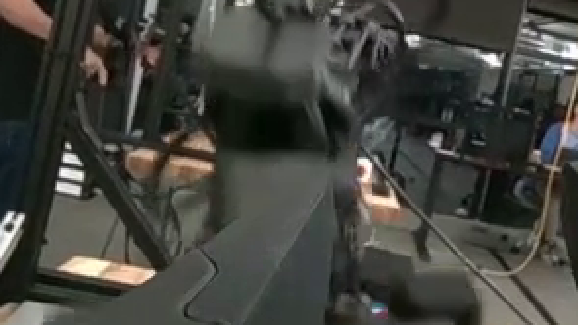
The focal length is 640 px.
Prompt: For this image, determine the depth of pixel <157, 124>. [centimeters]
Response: 217.5

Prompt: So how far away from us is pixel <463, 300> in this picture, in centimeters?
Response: 28.6

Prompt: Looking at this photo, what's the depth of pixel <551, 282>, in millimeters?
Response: 3981

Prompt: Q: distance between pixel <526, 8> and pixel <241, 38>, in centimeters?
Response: 462.5

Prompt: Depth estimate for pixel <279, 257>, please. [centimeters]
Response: 7.5

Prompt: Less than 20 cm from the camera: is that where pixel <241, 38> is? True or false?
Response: false

